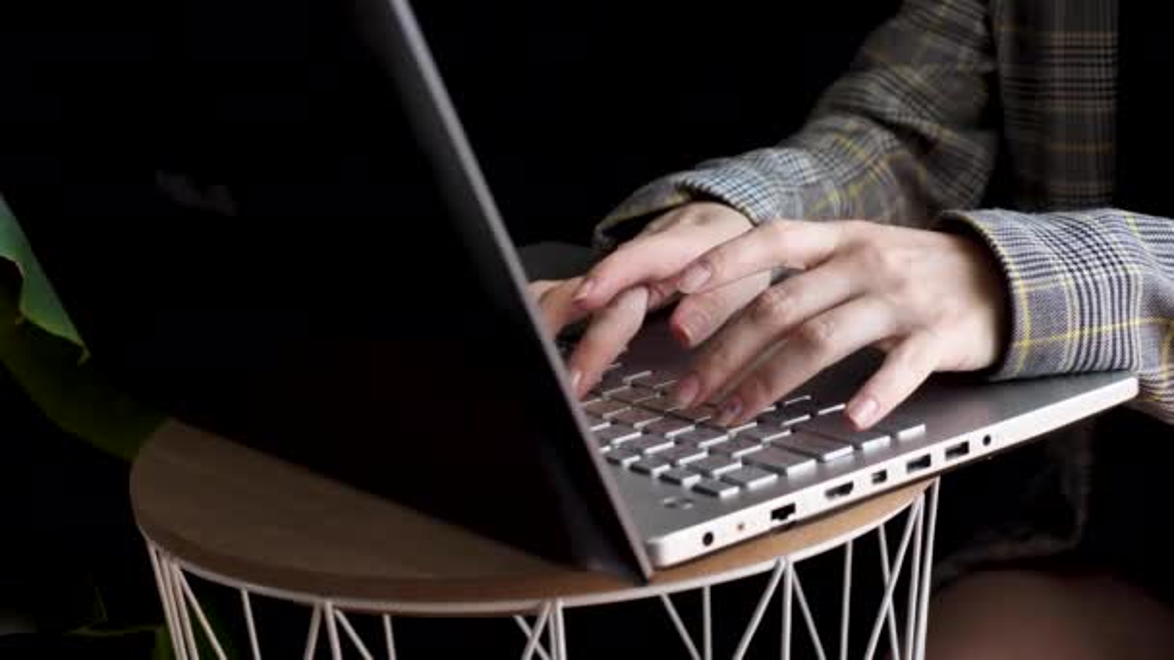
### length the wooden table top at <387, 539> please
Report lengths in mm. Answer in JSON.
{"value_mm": 397}

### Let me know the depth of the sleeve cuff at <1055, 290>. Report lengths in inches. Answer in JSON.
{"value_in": 49.4}

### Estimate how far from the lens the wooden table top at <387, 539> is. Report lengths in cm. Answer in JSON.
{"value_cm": 114.4}

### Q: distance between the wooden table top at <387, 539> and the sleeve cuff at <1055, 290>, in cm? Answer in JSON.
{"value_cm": 40.2}

